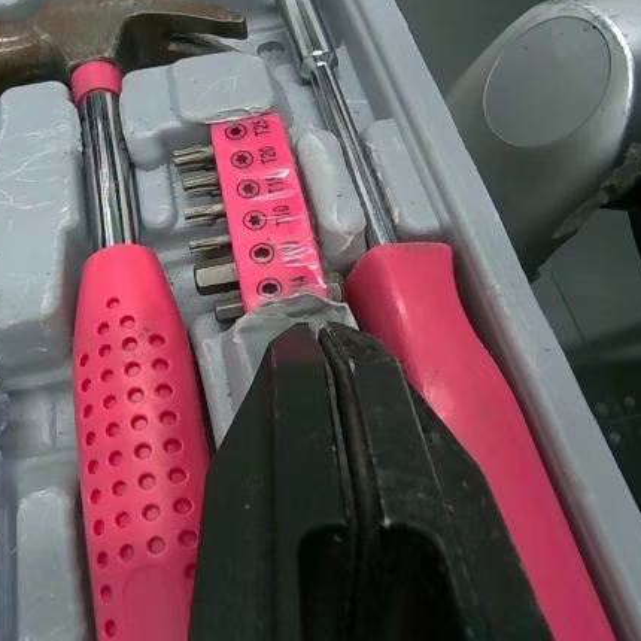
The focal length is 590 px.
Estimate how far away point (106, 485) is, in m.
0.092
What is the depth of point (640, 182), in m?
0.250
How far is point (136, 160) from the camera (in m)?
0.127
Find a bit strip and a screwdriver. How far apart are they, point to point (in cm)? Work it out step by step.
Bit strip: pixel (261, 207), depth: about 11.6 cm
Screwdriver: pixel (443, 358), depth: about 9.8 cm
Offset across the image: about 4.1 cm
Depth offset = 11.6 - 9.8 = 1.8 cm
Total distance = sqrt(offset across the image^2 + depth offset^2) = sqrt(4.1^2 + 1.8^2) = 4.5 cm
